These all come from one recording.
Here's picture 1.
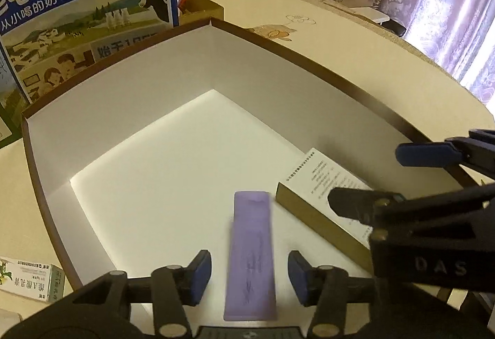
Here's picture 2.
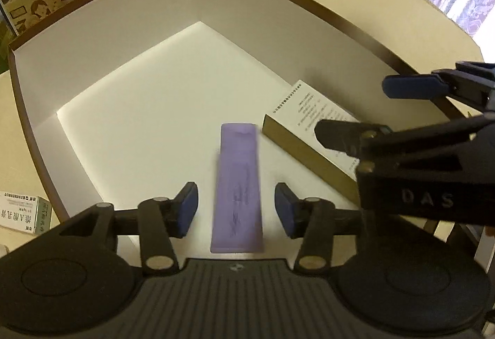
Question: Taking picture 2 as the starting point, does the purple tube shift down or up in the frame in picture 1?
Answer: Down

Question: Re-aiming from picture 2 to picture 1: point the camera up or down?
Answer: Up

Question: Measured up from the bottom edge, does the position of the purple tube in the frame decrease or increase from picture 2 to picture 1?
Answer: Decrease

